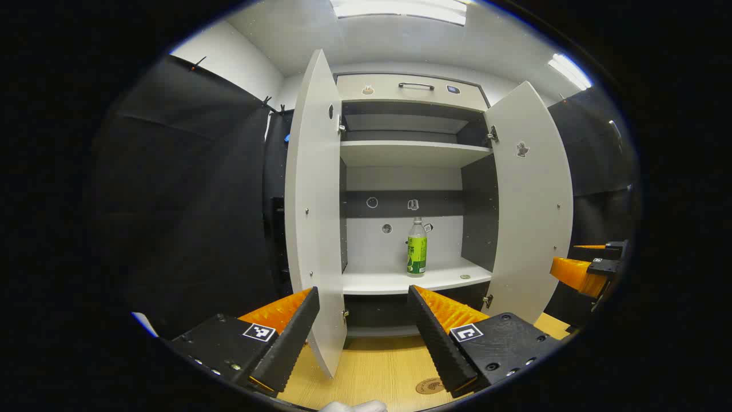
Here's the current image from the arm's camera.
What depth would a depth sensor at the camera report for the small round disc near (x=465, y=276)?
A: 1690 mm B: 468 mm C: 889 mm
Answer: B
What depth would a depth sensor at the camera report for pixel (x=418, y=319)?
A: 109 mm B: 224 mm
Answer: A
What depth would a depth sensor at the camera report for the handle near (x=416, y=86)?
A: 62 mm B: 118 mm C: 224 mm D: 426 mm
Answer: D
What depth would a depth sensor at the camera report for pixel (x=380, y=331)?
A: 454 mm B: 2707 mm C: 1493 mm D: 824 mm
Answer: A
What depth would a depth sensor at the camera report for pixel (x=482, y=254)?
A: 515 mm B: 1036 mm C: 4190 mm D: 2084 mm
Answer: A
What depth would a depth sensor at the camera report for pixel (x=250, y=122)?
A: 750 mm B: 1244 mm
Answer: A
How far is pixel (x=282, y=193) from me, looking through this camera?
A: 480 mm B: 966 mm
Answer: B
